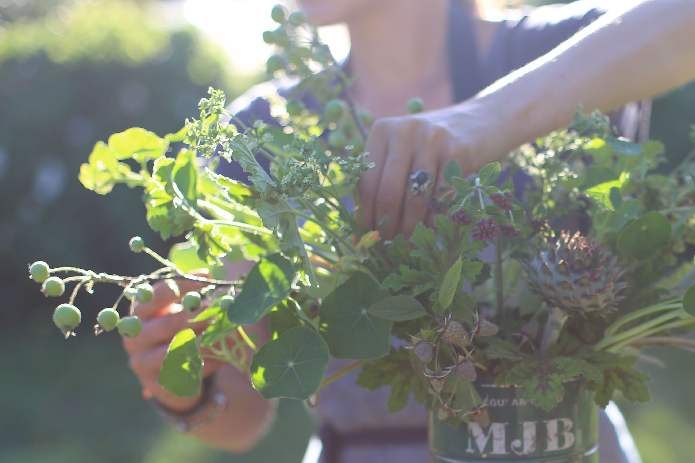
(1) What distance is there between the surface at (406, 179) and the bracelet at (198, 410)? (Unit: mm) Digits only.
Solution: 378
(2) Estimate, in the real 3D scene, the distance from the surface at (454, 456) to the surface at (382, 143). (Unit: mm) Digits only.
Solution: 241
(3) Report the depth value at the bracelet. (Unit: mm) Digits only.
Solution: 1210
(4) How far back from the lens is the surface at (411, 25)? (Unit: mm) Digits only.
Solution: 1367
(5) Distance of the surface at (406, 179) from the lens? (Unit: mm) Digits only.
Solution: 960
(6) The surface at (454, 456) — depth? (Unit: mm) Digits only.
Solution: 991
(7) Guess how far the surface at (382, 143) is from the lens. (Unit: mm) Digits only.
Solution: 965
